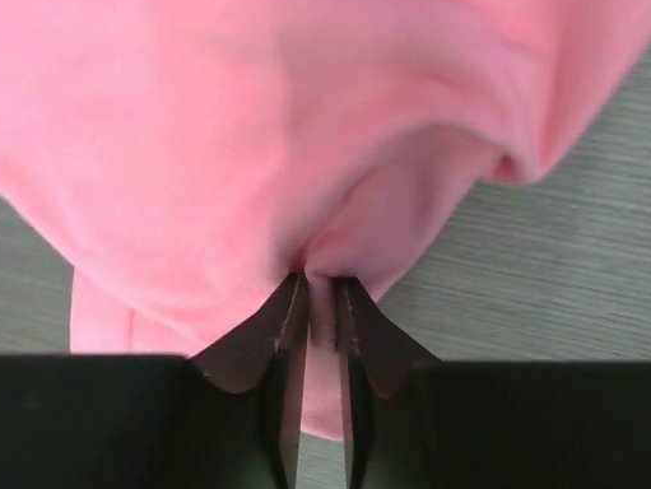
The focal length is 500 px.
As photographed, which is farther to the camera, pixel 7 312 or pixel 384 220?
pixel 7 312

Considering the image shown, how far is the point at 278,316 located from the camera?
0.105 meters

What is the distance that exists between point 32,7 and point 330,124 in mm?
93

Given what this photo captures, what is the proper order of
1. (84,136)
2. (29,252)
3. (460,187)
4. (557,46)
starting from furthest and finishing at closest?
(29,252) → (84,136) → (460,187) → (557,46)

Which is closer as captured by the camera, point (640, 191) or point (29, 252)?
point (640, 191)

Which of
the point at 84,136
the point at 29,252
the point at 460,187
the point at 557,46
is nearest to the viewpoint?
the point at 557,46

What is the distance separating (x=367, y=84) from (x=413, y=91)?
0.038ft

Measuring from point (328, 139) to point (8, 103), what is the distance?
0.102 meters

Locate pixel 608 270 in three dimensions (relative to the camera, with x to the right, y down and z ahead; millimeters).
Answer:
(78, 7, 137)

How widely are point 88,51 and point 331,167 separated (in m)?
0.078

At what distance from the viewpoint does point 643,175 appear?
12.6 centimetres

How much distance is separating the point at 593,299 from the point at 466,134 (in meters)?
0.064

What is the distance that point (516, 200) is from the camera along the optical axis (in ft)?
0.444

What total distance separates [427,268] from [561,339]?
0.045 metres

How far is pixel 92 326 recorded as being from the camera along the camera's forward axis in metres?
0.180

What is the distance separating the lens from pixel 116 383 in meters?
0.034

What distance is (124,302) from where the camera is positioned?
168 mm

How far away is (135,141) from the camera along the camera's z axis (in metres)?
0.146

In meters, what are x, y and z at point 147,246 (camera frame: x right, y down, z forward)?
(-0.056, 0.001, 0.157)

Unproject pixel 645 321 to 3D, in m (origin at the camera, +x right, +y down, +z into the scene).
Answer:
(0.091, 0.022, 0.140)

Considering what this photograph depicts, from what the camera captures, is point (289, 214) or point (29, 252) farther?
point (29, 252)

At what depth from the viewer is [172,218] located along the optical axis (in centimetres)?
15.2

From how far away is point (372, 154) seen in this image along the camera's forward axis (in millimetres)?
126
